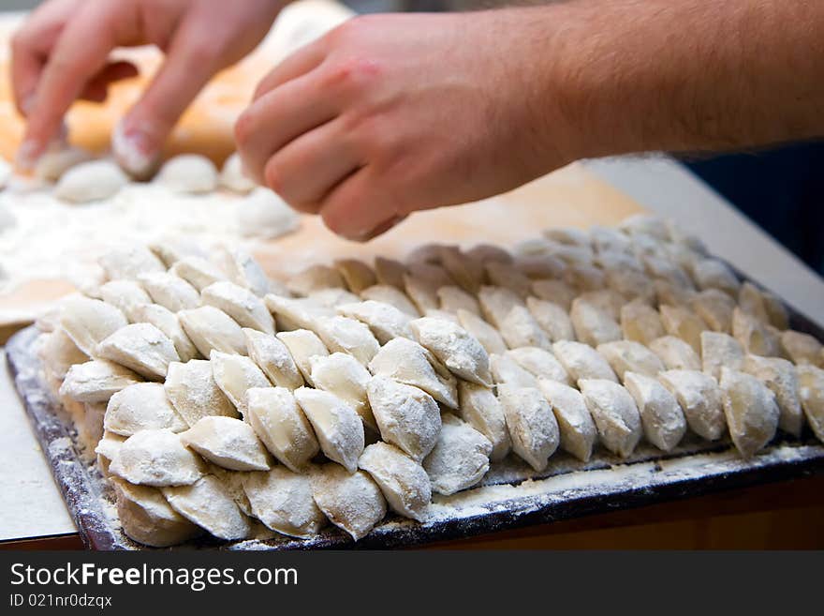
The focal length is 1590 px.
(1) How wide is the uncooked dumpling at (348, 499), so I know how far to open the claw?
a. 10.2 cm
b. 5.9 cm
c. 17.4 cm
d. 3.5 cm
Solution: d.
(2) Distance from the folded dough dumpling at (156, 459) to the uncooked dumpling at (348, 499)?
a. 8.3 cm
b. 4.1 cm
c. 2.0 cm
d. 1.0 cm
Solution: a.
